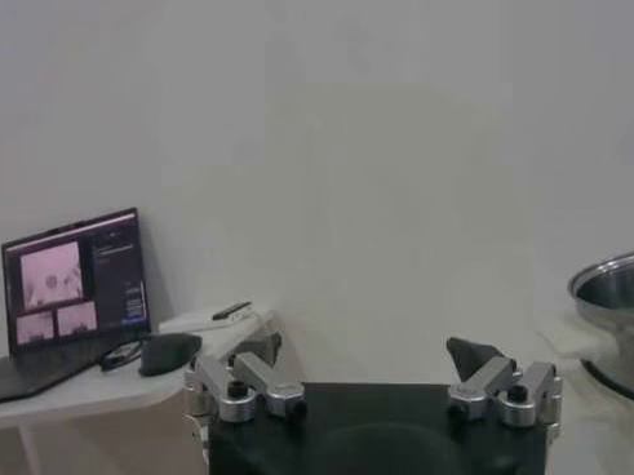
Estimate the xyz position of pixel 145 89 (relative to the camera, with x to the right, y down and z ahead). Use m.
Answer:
(-0.345, -0.298, 0.884)

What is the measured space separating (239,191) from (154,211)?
195 mm

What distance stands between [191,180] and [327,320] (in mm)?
386

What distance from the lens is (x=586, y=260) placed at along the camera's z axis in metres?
0.659

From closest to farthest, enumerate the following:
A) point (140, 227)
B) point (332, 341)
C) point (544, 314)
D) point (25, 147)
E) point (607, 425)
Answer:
point (607, 425) < point (544, 314) < point (332, 341) < point (140, 227) < point (25, 147)

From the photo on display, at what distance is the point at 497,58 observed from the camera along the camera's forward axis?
68.0 centimetres

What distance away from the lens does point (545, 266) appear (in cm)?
67.9

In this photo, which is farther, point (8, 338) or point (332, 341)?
point (8, 338)

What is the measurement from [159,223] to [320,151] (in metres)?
0.369

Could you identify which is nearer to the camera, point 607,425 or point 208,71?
point 607,425

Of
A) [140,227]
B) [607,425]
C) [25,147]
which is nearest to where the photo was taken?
[607,425]

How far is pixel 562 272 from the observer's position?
26.44 inches

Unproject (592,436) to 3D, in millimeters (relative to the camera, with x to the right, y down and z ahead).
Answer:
(349, 253, 508)

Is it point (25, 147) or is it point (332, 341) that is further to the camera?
point (25, 147)

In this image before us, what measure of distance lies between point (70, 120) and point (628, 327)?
104.4cm

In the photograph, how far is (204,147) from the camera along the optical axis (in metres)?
0.853

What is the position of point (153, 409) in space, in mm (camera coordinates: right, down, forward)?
(-337, 356, 899)

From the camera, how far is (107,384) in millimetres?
576

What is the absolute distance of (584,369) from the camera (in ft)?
1.316

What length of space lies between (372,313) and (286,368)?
8.07 inches

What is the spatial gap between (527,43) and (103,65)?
2.691 ft

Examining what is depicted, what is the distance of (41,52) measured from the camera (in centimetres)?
95.3

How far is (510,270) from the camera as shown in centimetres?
69.6
